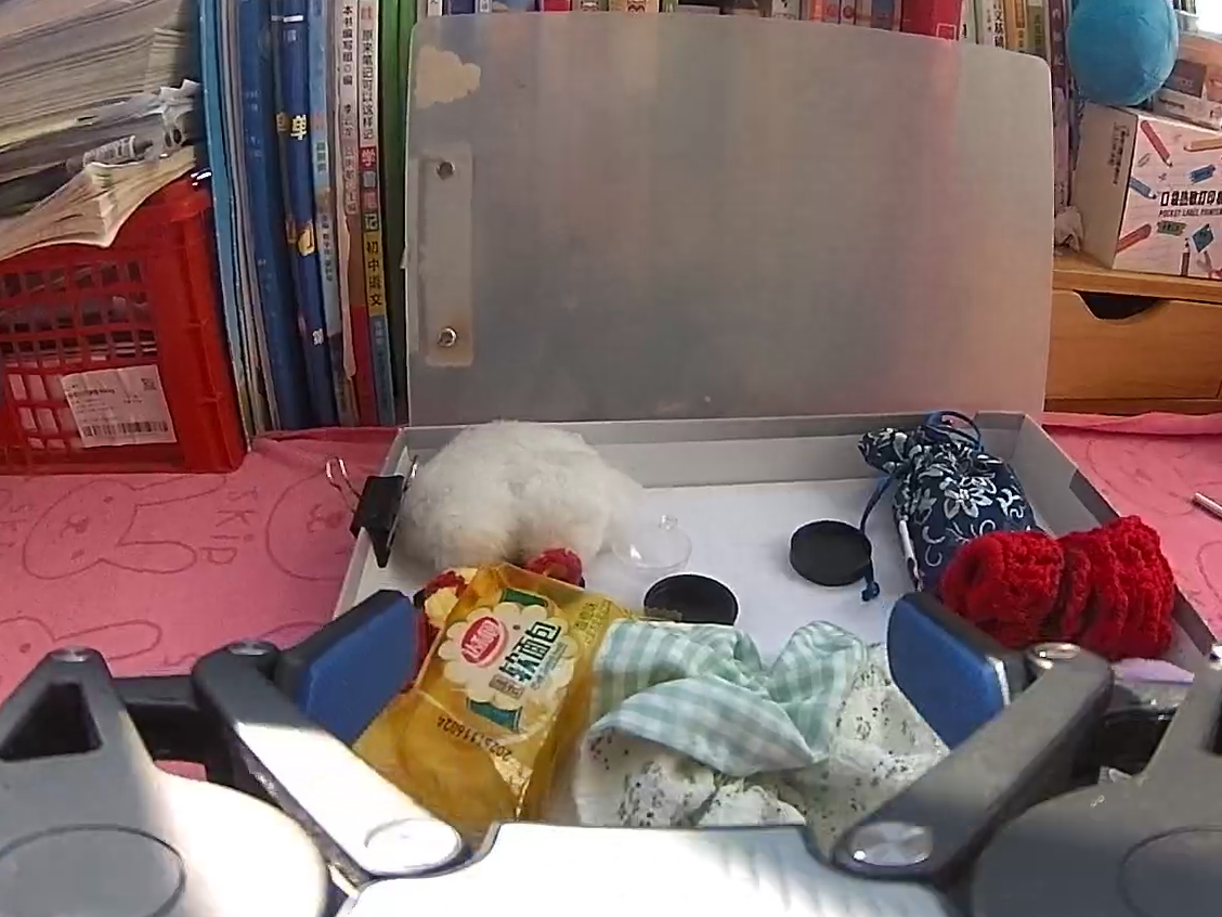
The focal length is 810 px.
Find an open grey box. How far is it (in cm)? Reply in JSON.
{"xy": [1077, 480], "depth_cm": 32.7}
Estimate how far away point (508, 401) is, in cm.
36.3
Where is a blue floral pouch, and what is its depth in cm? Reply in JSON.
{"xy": [948, 492], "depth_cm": 31.4}
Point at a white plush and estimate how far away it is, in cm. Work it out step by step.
Position in the image: (515, 492)
Edges: (402, 501), (638, 484)
Apparent span = √((638 − 402)² + (501 − 484)²) = 237 px
Actual span ≈ 9.2 cm
Depth = focal length × actual span ÷ apparent span = 810 × 9.2 ÷ 237 = 31.4 cm
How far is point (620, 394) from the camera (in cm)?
37.8
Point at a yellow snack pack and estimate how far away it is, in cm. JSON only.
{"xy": [494, 688], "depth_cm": 19.6}
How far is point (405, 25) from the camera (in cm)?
32.7
